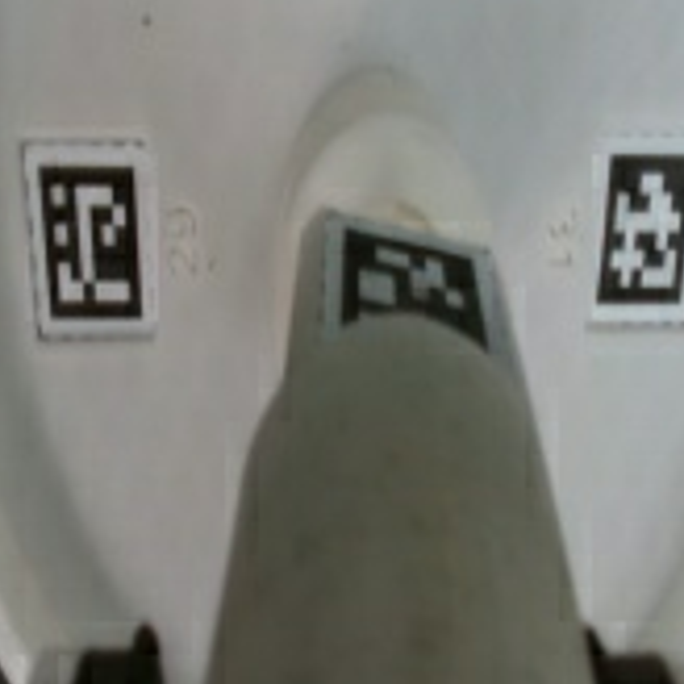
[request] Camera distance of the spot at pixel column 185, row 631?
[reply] 0.169 meters from the camera.
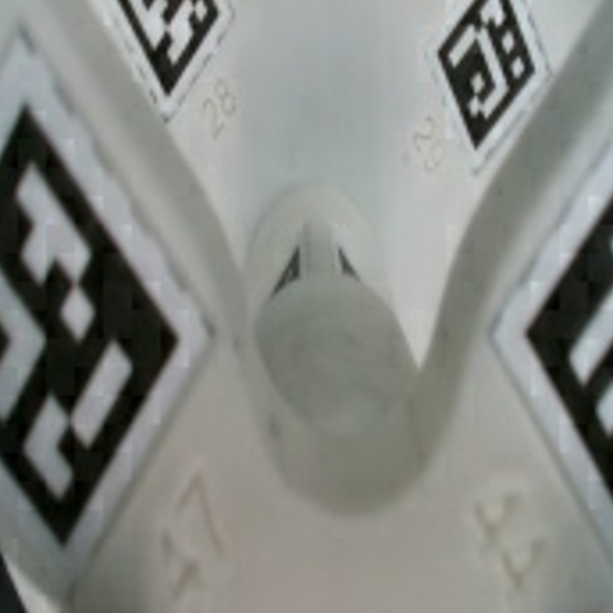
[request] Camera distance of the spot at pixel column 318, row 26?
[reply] 0.149 meters from the camera.
